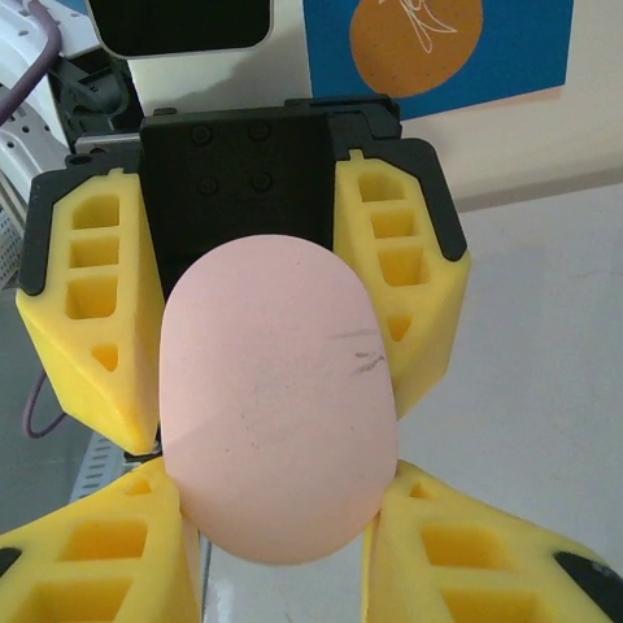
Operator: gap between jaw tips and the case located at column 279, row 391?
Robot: 2.2 centimetres.
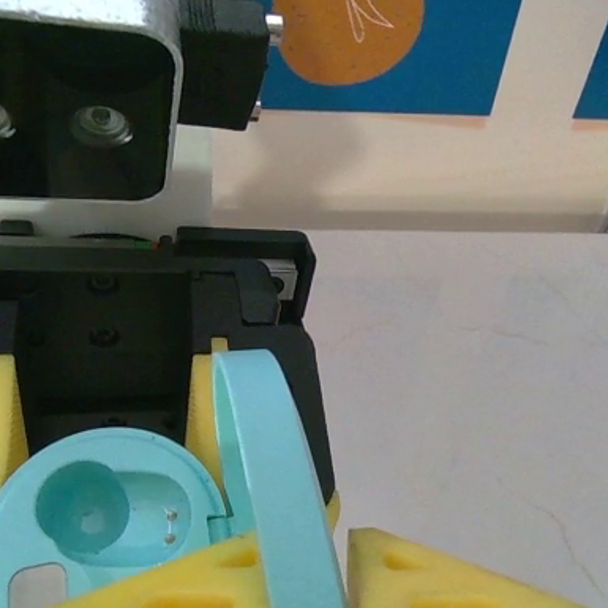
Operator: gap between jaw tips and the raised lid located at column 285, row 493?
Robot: 2.7 centimetres.
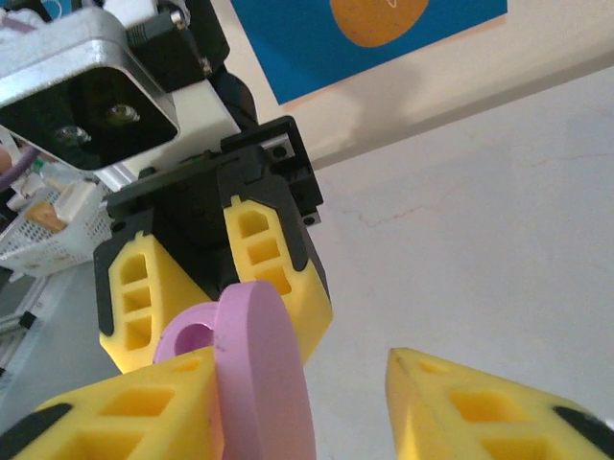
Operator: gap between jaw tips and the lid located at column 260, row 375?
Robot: 1.7 centimetres.
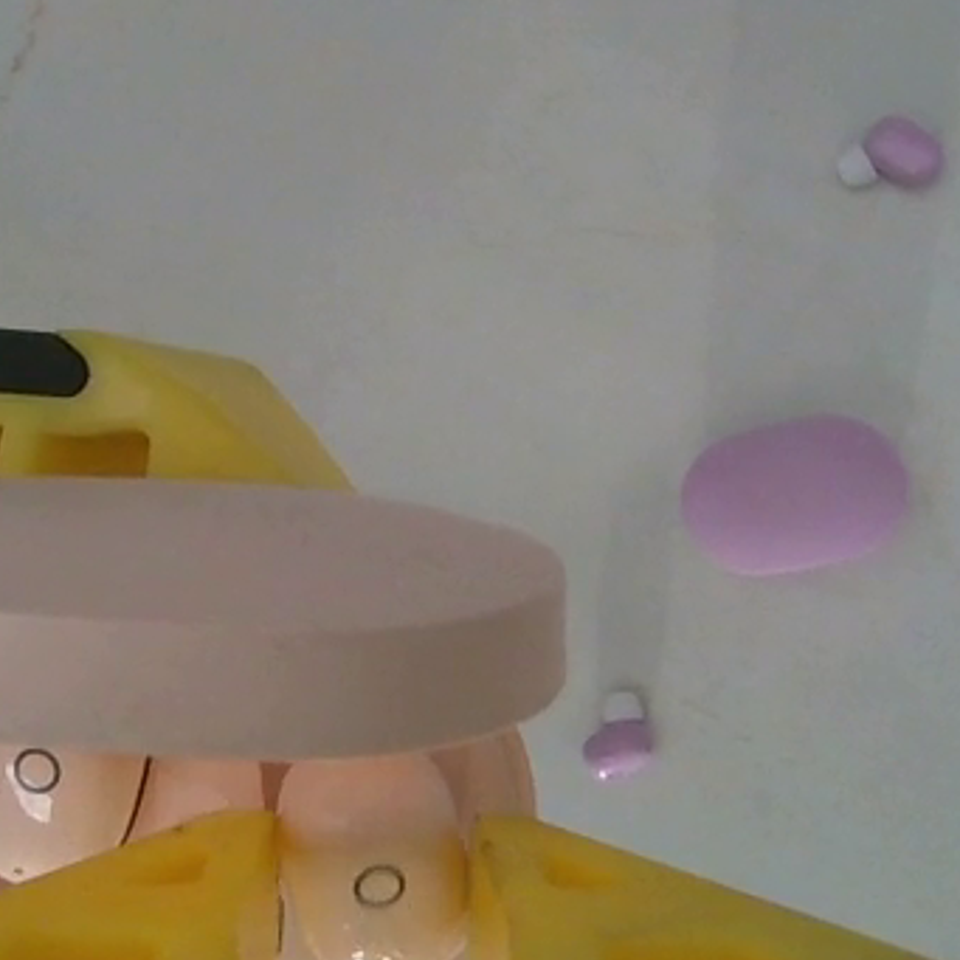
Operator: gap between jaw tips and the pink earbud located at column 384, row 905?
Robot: 0.6 centimetres.
